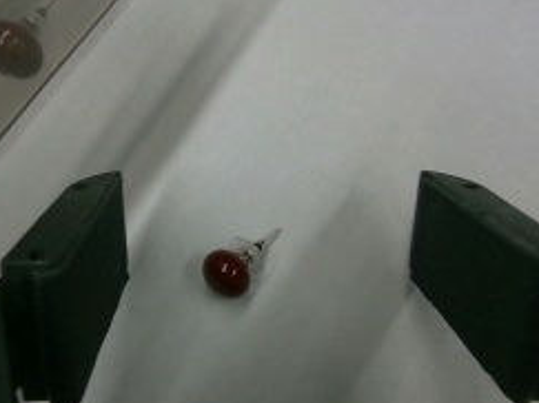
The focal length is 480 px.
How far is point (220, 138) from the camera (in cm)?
12.9
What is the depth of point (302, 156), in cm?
12.6
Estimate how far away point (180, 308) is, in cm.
11.3
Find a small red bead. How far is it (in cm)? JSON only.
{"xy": [225, 271], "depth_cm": 10.4}
